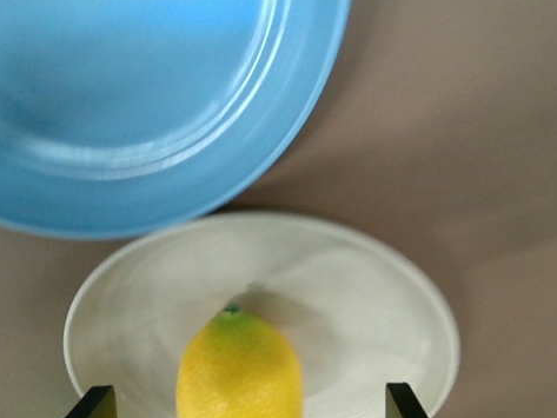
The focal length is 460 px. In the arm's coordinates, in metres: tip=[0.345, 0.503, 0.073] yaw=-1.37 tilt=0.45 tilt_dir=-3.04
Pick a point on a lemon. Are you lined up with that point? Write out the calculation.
Lemon: pixel (239, 397)
Spot straight below the gripper: (264, 284)
Offset right in the picture ≈ -0.008 m
Offset up in the picture ≈ -0.025 m
Picture right, in the arm's axes = (cos(yaw), sin(yaw)) = (cos(-1.37), sin(-1.37)) = (0.199, -0.980)
Picture up, in the arm's axes = (-sin(yaw), cos(yaw)) = (0.980, 0.199)
Move = offset right · picture right + offset up · picture up = -0.008 · (0.199, -0.980) + (-0.025) · (0.980, 0.199) = (-0.026, 0.003) m
Target = tip + move = (0.345, 0.503) + (-0.026, 0.003) = (0.319, 0.506) m
Length of the move = √((-0.026)² + 0.003²) = 0.026 m
Lined up (within 0.02 m)? 0.026 ≥ 0.02, so no
